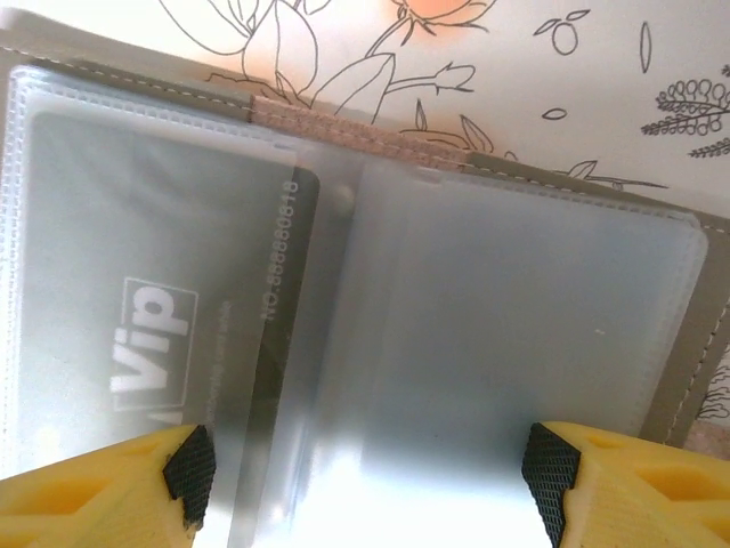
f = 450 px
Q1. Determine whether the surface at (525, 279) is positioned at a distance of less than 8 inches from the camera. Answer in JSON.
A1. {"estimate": true}

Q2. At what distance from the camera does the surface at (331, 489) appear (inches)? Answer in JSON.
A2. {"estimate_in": 3.7}

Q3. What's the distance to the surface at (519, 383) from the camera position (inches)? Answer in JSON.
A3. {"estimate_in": 3.4}

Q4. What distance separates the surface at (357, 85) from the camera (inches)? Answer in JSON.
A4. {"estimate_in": 3.5}

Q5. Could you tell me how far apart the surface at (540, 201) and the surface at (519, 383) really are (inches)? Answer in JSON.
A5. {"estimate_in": 1.4}

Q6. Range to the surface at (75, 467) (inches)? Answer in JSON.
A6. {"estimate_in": 2.8}

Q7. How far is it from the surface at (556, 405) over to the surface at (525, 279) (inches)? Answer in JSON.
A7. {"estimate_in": 1.1}

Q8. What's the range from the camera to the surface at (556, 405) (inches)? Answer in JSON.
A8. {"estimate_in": 3.5}

